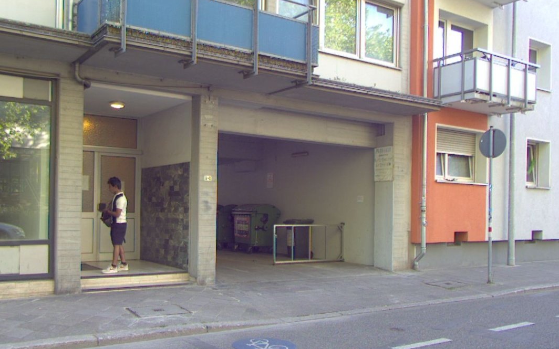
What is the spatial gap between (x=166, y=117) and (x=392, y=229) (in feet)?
19.5

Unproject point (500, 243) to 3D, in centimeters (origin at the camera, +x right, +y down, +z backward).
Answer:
(605, 187, -1552)

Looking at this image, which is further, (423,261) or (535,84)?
(535,84)

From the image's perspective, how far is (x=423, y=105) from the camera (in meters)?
12.1

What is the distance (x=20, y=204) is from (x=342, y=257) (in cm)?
805

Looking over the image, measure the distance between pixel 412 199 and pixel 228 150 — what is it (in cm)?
574

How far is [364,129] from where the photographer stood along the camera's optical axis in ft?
42.8

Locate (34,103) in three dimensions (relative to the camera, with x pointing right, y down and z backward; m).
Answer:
(-3.96, -1.12, -7.94)

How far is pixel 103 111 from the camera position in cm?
1076

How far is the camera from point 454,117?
14.0 m

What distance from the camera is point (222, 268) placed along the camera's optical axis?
417 inches

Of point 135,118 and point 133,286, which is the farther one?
point 135,118

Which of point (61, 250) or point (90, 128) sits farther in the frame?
point (90, 128)

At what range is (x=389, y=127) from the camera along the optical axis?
41.8ft

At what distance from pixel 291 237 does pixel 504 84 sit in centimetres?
625

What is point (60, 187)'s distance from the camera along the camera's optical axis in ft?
25.3

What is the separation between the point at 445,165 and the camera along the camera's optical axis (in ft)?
47.4

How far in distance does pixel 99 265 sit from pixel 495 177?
1108 centimetres

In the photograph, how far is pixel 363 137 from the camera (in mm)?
12982

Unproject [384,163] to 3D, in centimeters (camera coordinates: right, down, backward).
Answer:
(240, -23, -1278)

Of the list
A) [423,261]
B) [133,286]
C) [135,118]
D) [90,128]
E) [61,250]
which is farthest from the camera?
[423,261]

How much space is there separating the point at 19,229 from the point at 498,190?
12.3 metres

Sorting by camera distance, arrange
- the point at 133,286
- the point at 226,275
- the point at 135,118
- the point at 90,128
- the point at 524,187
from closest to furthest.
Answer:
1. the point at 133,286
2. the point at 226,275
3. the point at 90,128
4. the point at 135,118
5. the point at 524,187
